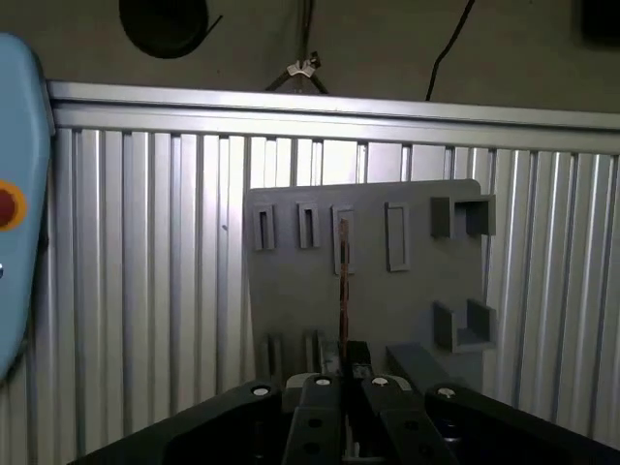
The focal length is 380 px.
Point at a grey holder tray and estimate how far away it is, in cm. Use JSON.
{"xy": [414, 232], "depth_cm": 33.3}
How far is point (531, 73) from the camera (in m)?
1.177
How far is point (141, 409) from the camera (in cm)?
33.2
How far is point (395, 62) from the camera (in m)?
1.120
